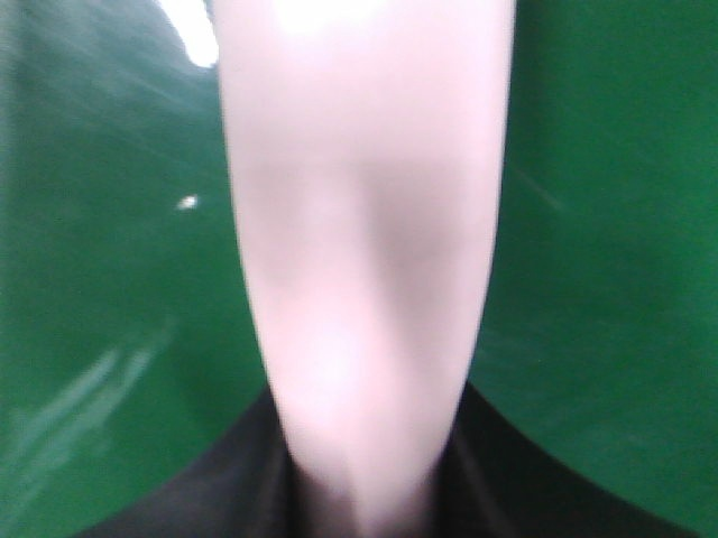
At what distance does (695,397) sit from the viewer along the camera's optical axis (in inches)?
6.86

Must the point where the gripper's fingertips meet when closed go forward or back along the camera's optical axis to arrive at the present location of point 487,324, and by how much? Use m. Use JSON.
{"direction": "forward", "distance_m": 0.044}

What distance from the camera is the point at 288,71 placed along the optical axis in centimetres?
7.7

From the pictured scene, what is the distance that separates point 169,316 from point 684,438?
0.167 meters

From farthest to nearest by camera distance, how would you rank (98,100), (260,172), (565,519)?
(98,100) → (260,172) → (565,519)

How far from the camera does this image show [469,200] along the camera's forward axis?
0.089 metres

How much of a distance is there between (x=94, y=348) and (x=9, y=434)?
44mm

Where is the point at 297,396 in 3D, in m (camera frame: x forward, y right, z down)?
(0.087, -0.010, 0.023)

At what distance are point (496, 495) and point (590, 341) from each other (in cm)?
11.0

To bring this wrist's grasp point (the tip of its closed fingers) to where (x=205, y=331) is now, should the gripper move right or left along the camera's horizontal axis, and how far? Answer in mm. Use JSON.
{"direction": "left", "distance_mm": 46}

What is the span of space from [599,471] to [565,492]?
13.2 centimetres

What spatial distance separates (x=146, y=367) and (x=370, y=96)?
4.90 inches

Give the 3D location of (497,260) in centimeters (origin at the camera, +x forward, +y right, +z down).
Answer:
(15.8, 3.9, 0.2)

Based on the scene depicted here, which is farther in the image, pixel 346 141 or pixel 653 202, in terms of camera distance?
pixel 653 202

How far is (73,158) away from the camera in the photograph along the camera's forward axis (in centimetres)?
14.5

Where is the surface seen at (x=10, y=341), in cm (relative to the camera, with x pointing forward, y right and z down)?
(16.2, -10.3, 2.6)

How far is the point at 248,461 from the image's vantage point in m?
0.078

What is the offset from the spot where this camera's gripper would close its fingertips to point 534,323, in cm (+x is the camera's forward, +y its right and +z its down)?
(4.4, 5.2, -0.9)

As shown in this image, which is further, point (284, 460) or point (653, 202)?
point (653, 202)

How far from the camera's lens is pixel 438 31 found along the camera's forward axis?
77 millimetres

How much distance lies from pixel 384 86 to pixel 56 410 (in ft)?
0.502

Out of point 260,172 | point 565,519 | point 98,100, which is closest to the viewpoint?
point 565,519

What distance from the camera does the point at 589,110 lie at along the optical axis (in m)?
0.145

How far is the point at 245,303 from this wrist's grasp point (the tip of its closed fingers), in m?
0.054

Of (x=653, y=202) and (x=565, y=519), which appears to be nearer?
(x=565, y=519)

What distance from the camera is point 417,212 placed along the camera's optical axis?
8.3 cm

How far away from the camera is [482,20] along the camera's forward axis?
0.266 ft
